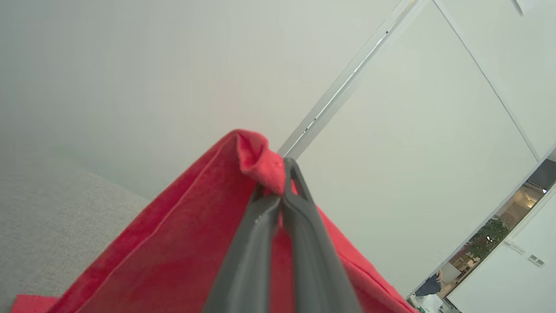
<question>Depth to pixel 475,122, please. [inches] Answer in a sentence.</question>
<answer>Pixel 475,122 lies at roughly 37.2in from the camera.</answer>
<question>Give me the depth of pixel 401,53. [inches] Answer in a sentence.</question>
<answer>Pixel 401,53 lies at roughly 30.1in from the camera.</answer>
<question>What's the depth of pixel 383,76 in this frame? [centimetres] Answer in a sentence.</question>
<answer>Seen from the camera, pixel 383,76 lies at a depth of 78.1cm.</answer>
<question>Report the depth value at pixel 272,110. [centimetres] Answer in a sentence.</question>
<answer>Looking through the camera, pixel 272,110 is about 73.0cm away.</answer>
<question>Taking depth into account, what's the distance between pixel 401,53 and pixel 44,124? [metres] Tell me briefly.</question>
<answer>Straight-line distance, pixel 401,53 to pixel 44,124: 1.072m.</answer>
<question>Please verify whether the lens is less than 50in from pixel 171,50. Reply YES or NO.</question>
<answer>YES</answer>
